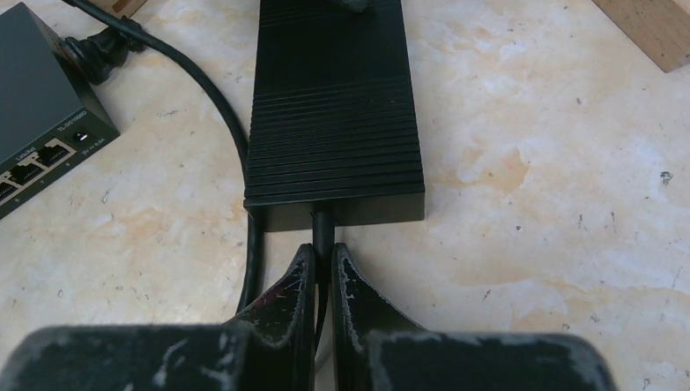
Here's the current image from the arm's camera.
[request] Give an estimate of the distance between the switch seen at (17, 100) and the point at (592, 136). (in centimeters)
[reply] Close to 26.4 cm.
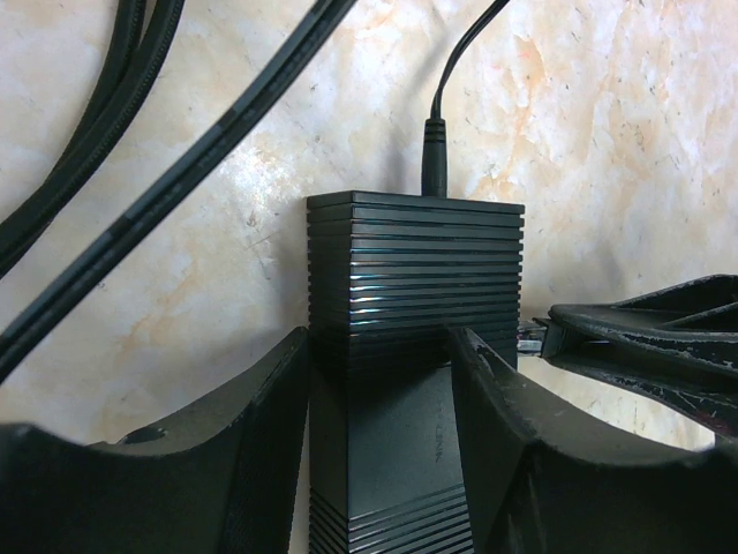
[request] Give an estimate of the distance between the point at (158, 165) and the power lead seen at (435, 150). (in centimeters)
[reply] Close to 8.3 cm.
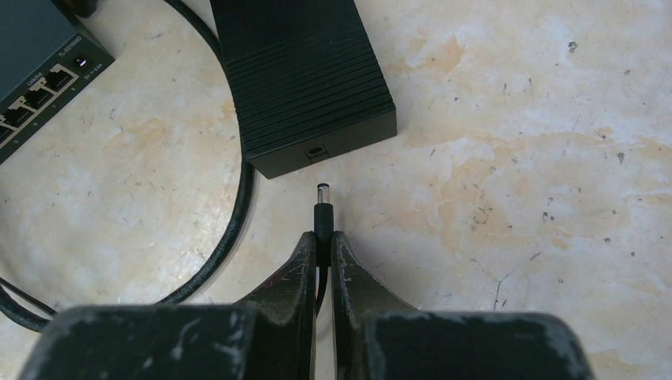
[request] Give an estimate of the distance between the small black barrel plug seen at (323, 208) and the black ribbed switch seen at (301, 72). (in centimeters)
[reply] Close to 6.0 cm.
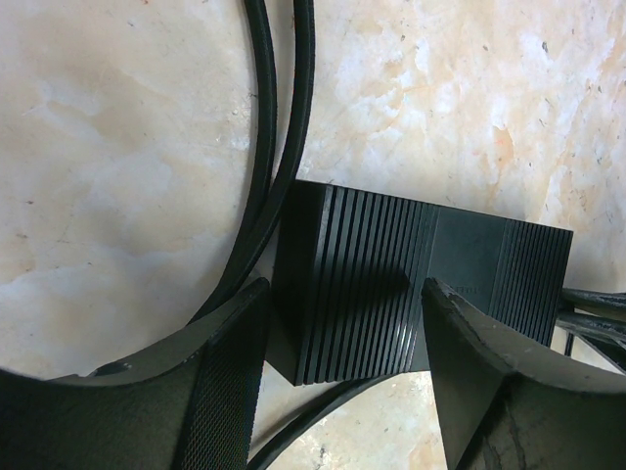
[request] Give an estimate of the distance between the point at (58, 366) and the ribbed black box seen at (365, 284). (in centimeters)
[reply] Close to 9.6 cm.
